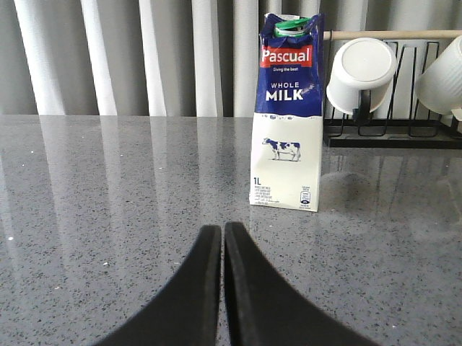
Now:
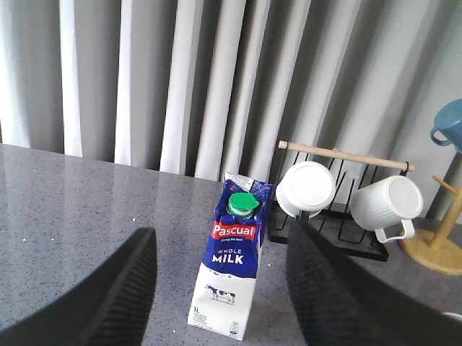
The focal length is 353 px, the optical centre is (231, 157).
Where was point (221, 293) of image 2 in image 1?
[282, 146]
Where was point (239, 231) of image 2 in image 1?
[292, 58]
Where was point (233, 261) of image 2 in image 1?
[291, 98]
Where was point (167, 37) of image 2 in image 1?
out of view
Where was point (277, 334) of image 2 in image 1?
[359, 206]
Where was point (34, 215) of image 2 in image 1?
[72, 151]
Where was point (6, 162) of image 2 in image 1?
[42, 124]
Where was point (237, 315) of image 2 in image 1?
[306, 176]
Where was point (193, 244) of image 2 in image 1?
[243, 155]
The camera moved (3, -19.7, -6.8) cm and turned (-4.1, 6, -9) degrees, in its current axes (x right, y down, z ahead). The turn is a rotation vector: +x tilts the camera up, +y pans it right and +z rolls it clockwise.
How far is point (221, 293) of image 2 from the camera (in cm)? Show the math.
Same point in image 1: (282, 146)
Lens distortion: small
Without the rotation = (282, 146) rotated by (4.1, -6, 9) degrees = (248, 126)
Parallax in y = 126 - 293 = -167 px
Pixels from centre = 126 - 157 = -31 px
Depth = (focal length · move down - pixels from centre · move ahead) / parallax = (353 · (-19.7) - (-31) · (-6.8)) / (-167) = (-6954.1 - 210.8) / (-167) = -7164.9 / (-167) = 42.9 cm
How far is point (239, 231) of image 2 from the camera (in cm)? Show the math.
Same point in image 1: (292, 58)
Lens distortion: small
Without the rotation = (292, 58) rotated by (4.1, -6, 9) degrees = (272, 40)
Parallax in y = 40 - 231 = -191 px
Pixels from centre = 40 - 157 = -117 px
Depth = (focal length · move down - pixels from centre · move ahead) / parallax = (353 · (-19.7) - (-117) · (-6.8)) / (-191) = (-6954.1 - 795.6) / (-191) = -7749.7 / (-191) = 40.6 cm
